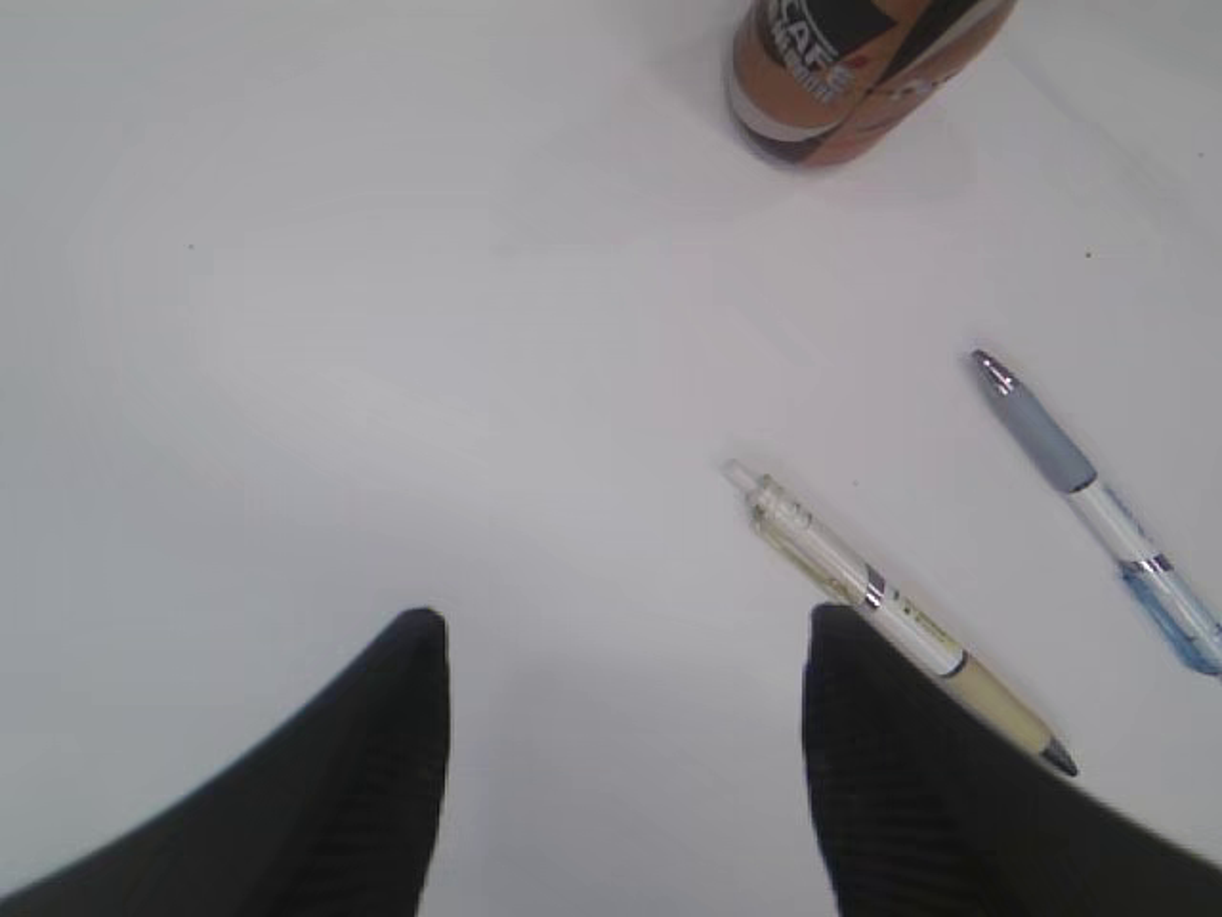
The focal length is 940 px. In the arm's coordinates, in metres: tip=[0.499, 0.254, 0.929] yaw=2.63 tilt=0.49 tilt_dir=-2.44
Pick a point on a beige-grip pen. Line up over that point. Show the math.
Beige-grip pen: at (783, 520)
Where the gripper would land: (519, 576)
Error right in the image ~ 0.082 m
Error up in the image ~ 0.017 m
Image right, in the arm's axes = (cos(yaw), sin(yaw)) = (cos(2.63), sin(2.63)) = (-0.872, 0.490)
Image up, in the arm's axes = (-sin(yaw), cos(yaw)) = (-0.490, -0.872)
Move = error right * image right + error up * image up = 0.082 * (-0.872, 0.490) + 0.017 * (-0.490, -0.872) = (-0.080, 0.025) m
Goal = tip + move = (0.499, 0.254) + (-0.080, 0.025) = (0.419, 0.279) m
Distance to move = sqrt((-0.080)**2 + 0.025**2) = 0.084 m
Already lined up (within 0.02 m)? 0.084 >= 0.02, so no
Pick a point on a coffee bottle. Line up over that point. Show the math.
Coffee bottle: at (829, 71)
Where the gripper would land: (519, 576)
Error right in the image ~ 0.075 m
Error up in the image ~ 0.136 m
Image right, in the arm's axes = (cos(yaw), sin(yaw)) = (cos(2.63), sin(2.63)) = (-0.872, 0.490)
Image up, in the arm's axes = (-sin(yaw), cos(yaw)) = (-0.490, -0.872)
Move = error right * image right + error up * image up = 0.075 * (-0.872, 0.490) + 0.136 * (-0.490, -0.872) = (-0.132, -0.082) m
Goal = tip + move = (0.499, 0.254) + (-0.132, -0.082) = (0.367, 0.172) m
Distance to move = sqrt((-0.132)**2 + (-0.082)**2) = 0.155 m
Already lined up (within 0.02 m)? 0.155 >= 0.02, so no
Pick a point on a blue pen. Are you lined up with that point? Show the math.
Blue pen: at (1190, 625)
Where the gripper would land: (519, 576)
Error right in the image ~ 0.222 m
Error up in the image ~ -0.016 m
Image right, in the arm's axes = (cos(yaw), sin(yaw)) = (cos(2.63), sin(2.63)) = (-0.872, 0.490)
Image up, in the arm's axes = (-sin(yaw), cos(yaw)) = (-0.490, -0.872)
Move = error right * image right + error up * image up = 0.222 * (-0.872, 0.490) + (-0.016) * (-0.490, -0.872) = (-0.186, 0.123) m
Goal = tip + move = (0.499, 0.254) + (-0.186, 0.123) = (0.313, 0.377) m
Distance to move = sqrt((-0.186)**2 + 0.123**2) = 0.223 m
Lined up (within 0.02 m)? 0.223 >= 0.02, so no
